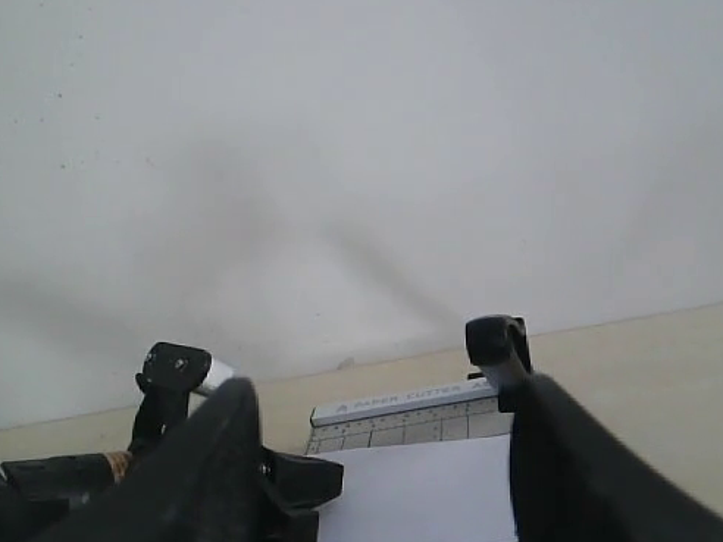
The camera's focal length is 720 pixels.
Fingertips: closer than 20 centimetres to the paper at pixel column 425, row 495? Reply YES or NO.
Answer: NO
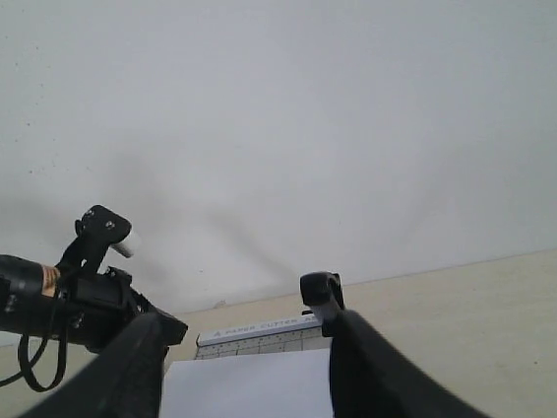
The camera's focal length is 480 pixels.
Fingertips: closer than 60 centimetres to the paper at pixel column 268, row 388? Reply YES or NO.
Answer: YES
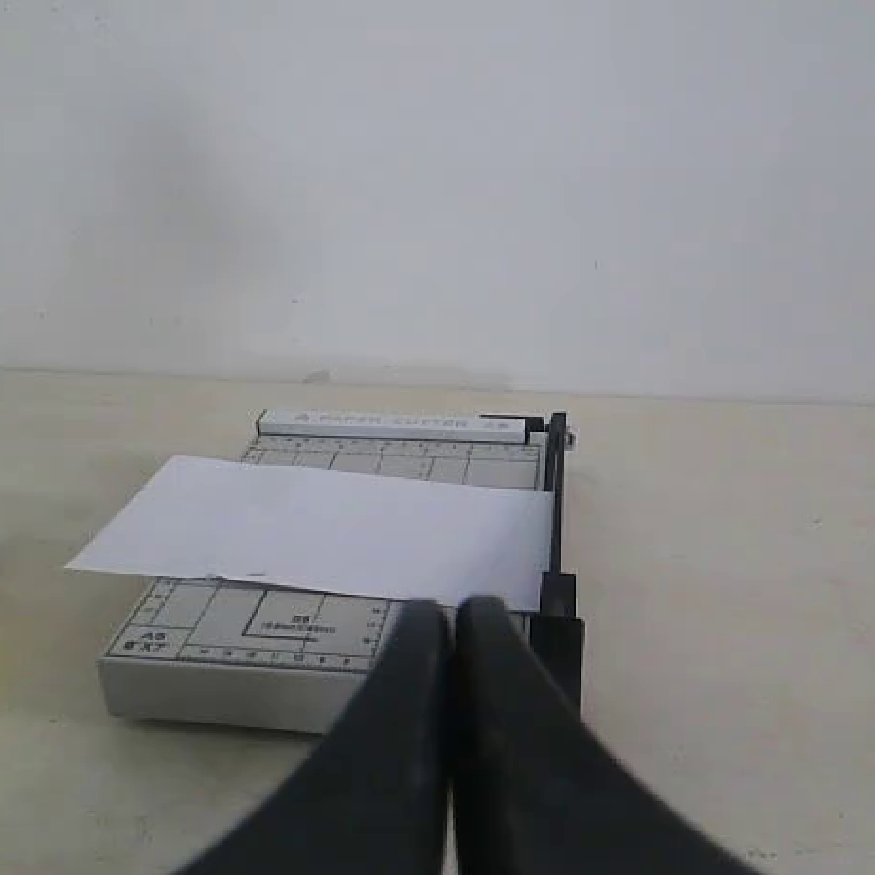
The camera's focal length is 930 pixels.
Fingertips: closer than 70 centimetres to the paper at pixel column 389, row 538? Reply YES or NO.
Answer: YES
